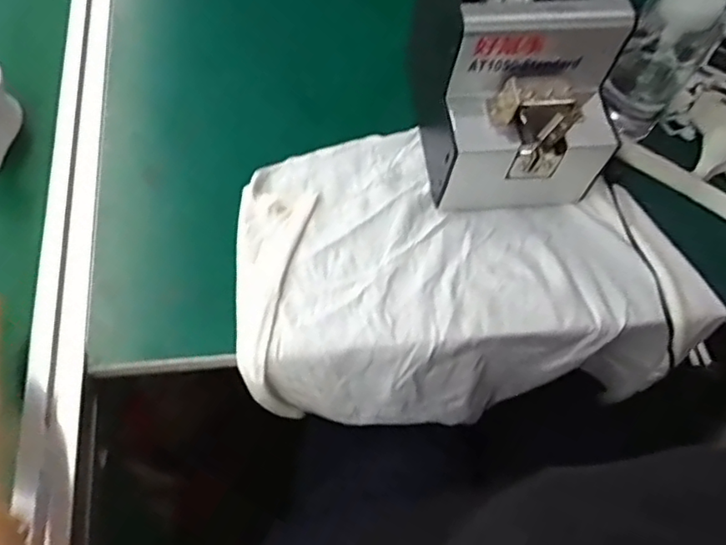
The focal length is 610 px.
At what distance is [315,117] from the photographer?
1.067m

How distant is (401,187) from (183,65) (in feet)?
2.084

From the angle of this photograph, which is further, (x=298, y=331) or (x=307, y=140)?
(x=307, y=140)

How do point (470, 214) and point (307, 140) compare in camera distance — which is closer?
point (470, 214)

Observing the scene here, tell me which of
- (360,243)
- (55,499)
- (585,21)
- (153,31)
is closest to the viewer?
(55,499)

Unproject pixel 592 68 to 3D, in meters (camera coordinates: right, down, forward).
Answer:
(0.171, -0.153, 0.475)

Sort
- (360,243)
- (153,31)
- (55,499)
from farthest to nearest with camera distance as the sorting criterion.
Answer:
(153,31) > (360,243) > (55,499)

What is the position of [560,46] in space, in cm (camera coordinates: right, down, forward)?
(14.1, -16.4, 45.6)

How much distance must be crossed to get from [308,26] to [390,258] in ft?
1.844

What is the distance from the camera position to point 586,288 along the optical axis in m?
0.502

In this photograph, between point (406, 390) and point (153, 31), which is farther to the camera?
point (153, 31)

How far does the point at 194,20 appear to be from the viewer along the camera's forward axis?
935 mm

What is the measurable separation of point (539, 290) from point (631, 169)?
15.8cm

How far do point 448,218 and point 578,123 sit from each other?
121mm

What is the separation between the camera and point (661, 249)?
0.512m

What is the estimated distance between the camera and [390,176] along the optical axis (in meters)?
0.530

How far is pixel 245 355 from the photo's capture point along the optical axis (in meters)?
0.449

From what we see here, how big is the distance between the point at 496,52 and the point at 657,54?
0.175 meters

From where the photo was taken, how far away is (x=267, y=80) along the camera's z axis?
1.018 m

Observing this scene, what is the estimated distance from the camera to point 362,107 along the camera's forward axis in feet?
3.411

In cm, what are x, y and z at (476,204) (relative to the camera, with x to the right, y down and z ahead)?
(9.4, -5.7, 52.3)

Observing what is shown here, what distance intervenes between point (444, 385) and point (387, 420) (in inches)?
2.26

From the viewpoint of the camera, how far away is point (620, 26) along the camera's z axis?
0.450m
